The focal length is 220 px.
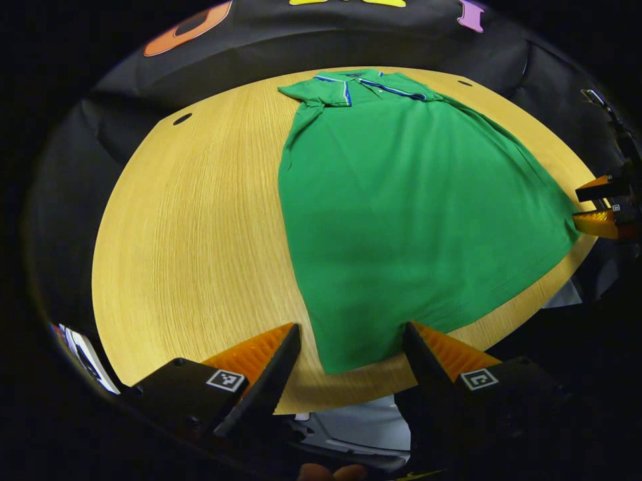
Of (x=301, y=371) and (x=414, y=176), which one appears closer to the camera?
(x=301, y=371)

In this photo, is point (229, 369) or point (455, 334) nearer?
point (229, 369)

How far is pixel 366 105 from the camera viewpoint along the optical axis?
0.856ft

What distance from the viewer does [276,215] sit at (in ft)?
0.63

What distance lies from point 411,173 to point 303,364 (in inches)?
8.65

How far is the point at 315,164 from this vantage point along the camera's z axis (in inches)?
8.31

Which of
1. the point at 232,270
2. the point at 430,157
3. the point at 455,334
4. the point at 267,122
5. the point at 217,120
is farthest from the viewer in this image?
the point at 217,120

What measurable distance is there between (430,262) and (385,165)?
12.0cm

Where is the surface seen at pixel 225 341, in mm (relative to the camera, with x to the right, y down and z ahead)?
(-84, 93, 149)

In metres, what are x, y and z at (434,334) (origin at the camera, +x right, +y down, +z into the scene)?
(0.071, 0.070, 0.111)

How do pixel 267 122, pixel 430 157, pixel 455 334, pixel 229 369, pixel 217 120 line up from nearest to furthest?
pixel 229 369
pixel 455 334
pixel 430 157
pixel 267 122
pixel 217 120

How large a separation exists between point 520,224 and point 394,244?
0.15 meters

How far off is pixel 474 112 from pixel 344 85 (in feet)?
0.80

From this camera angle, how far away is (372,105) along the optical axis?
0.26 metres

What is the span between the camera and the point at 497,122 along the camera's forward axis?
9.23 inches

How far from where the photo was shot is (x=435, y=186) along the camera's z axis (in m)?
0.18

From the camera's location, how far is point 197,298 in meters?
0.17

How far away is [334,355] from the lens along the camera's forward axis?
137 millimetres

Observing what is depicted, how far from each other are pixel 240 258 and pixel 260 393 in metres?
0.13

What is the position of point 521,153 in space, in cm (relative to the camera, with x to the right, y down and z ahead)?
(28.4, -15.2, 18.3)

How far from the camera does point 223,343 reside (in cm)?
14.8

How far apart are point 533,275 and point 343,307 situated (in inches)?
7.68

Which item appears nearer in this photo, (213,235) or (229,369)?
(229,369)
